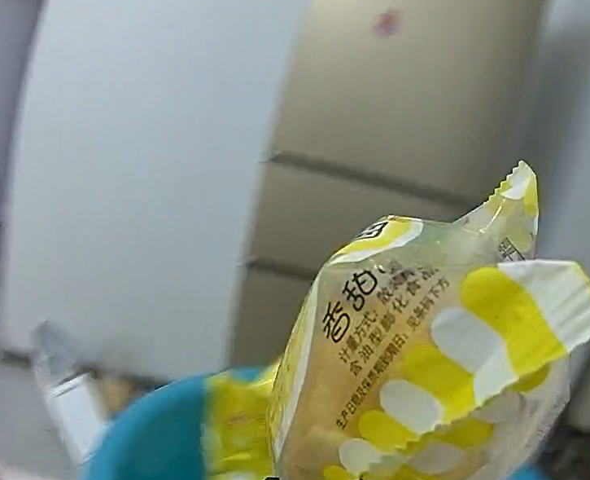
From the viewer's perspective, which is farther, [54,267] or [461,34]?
[54,267]

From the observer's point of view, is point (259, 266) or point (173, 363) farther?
point (173, 363)

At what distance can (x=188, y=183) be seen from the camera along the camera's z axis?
5.275ft

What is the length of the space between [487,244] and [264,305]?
3.573ft

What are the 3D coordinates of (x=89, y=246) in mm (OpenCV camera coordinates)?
(-719, -9, 1651)

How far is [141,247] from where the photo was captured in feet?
5.43

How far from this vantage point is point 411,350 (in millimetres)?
78

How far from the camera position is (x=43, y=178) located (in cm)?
159.2

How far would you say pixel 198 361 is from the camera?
68.92 inches

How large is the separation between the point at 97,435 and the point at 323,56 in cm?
120.1

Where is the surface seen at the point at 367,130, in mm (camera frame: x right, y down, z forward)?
(149, -241, 1069)

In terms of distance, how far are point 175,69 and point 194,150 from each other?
0.28 metres

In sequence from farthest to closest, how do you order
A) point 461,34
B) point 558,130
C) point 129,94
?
point 129,94
point 558,130
point 461,34

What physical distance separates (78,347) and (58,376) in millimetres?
266

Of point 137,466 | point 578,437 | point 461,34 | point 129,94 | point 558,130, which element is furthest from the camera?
point 578,437

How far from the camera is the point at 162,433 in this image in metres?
0.34

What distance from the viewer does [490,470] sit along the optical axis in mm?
73

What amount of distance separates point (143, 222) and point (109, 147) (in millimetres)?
280

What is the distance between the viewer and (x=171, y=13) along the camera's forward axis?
4.846 ft

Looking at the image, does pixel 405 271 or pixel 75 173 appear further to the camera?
pixel 75 173

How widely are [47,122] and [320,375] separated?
1.75 meters

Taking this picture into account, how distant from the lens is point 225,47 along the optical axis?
1.51m

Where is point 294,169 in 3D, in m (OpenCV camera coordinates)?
(-0.004, -0.154, 1.094)
